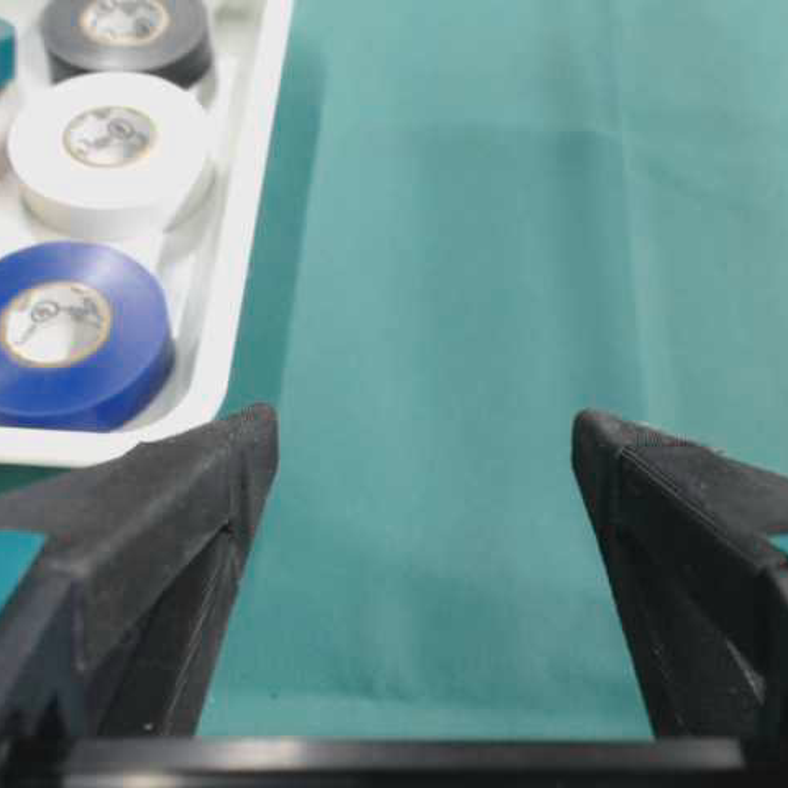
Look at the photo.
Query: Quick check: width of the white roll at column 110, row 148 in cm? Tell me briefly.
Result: roughly 7 centimeters
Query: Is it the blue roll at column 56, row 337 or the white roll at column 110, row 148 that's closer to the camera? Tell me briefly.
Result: Closer: the blue roll
